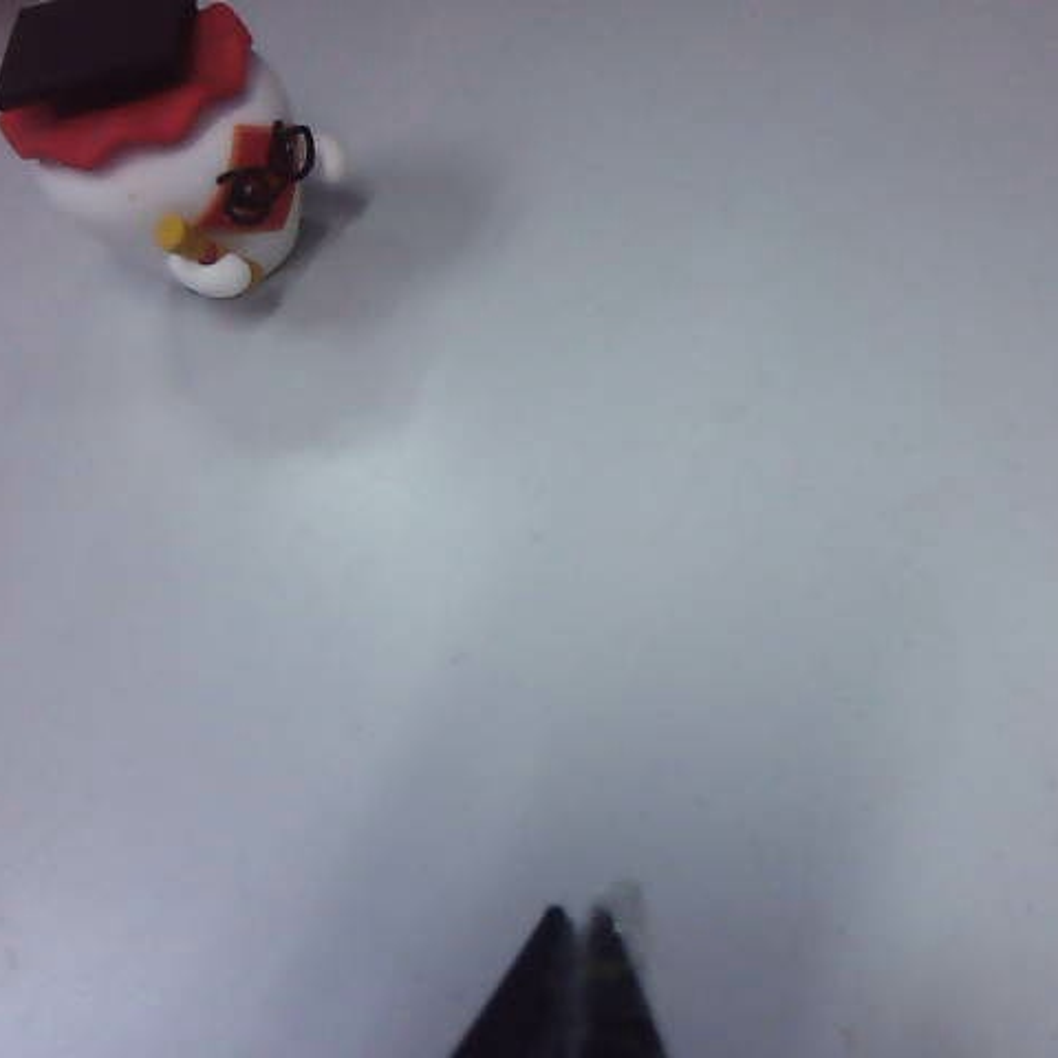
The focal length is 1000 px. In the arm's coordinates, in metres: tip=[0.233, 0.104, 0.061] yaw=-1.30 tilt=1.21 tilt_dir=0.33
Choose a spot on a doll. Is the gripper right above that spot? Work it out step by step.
Doll: pixel (162, 144)
Going straight down, the gripper lands at: (661, 1026)
Gap right in the image ≈ -0.093 m
Gap up in the image ≈ 0.145 m
Image right, in the arm's axes = (cos(yaw), sin(yaw)) = (cos(-1.30), sin(-1.30)) = (0.267, -0.964)
Image up, in the arm's axes = (-sin(yaw), cos(yaw)) = (0.964, 0.267)
Move = gap right × image right + gap up × image up = -0.093 × (0.267, -0.964) + 0.145 × (0.964, 0.267) = (0.115, 0.128) m
New position = tip + move = (0.233, 0.104) + (0.115, 0.128) = (0.348, 0.232) m
Length of the move = √(0.115² + 0.128²) = 0.172 m
Lined up (within 0.02 m)? 0.172 ≥ 0.02, so no
